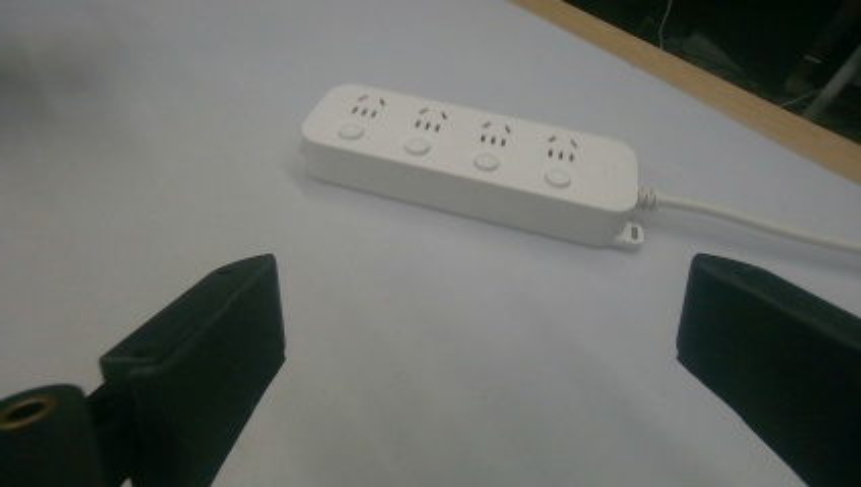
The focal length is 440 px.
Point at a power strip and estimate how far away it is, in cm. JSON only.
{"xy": [524, 175], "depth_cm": 25.2}
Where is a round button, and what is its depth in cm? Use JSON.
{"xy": [557, 177], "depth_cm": 25.0}
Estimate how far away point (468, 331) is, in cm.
22.2
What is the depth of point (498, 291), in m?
0.24
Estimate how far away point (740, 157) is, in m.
0.33
